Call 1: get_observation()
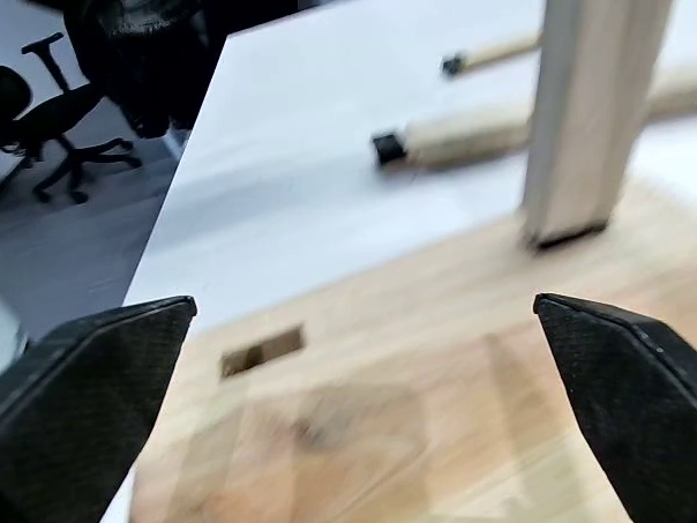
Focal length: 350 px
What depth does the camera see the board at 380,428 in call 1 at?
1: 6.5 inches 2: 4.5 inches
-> 2: 4.5 inches
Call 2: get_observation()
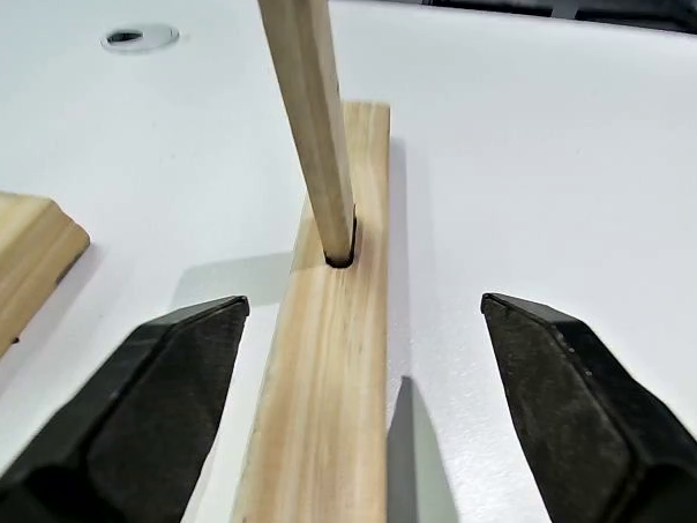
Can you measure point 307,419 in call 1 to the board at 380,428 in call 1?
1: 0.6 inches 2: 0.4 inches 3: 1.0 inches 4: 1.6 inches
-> 3: 1.0 inches
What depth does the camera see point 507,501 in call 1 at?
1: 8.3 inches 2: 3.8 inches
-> 2: 3.8 inches
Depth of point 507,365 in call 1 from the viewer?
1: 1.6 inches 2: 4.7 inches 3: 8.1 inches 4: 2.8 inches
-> 2: 4.7 inches
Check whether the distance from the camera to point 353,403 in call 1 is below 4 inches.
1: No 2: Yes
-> 1: No
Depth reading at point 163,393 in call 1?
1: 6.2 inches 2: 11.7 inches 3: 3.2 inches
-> 3: 3.2 inches
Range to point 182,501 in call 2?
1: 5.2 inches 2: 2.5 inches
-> 2: 2.5 inches
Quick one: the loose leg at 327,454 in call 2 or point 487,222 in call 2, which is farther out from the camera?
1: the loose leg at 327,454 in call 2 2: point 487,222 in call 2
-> 2: point 487,222 in call 2
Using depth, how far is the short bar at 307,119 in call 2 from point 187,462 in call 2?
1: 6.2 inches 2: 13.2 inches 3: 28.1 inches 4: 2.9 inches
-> 4: 2.9 inches
